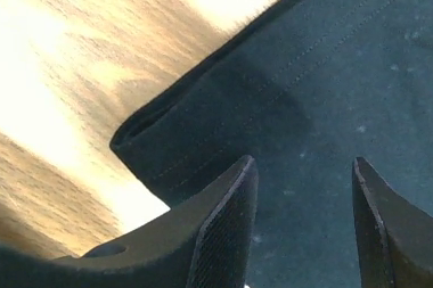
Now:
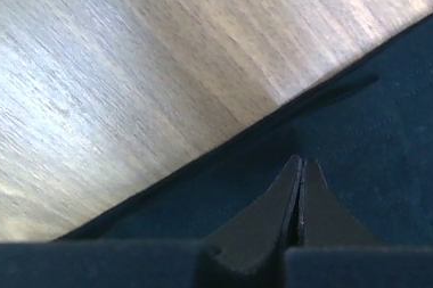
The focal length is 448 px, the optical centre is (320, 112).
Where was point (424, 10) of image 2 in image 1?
out of view
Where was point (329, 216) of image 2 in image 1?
on the gripper
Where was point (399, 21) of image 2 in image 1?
out of view
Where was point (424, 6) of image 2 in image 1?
out of view
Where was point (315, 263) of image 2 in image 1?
on the gripper
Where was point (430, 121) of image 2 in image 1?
out of view
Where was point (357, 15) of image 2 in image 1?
out of view
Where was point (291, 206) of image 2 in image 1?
on the gripper
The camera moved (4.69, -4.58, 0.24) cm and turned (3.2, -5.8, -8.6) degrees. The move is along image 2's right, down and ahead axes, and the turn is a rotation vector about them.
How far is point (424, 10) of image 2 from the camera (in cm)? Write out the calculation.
In image 1: out of view, so can't triangulate
Estimated depth ≈ 16.2 cm
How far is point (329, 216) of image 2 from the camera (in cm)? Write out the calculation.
In image 1: it moves with the camera, so can't triangulate
Estimated depth ≈ 9.6 cm
